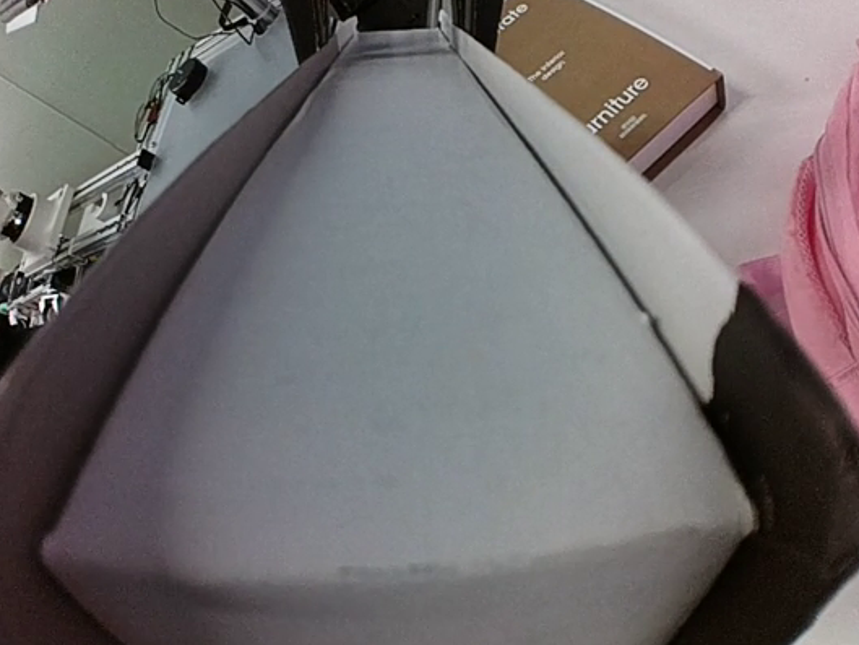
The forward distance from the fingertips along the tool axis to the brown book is 14.4 in.
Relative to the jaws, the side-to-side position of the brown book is 4.7 in right.
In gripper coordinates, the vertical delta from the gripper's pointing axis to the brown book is 2.9 in up.
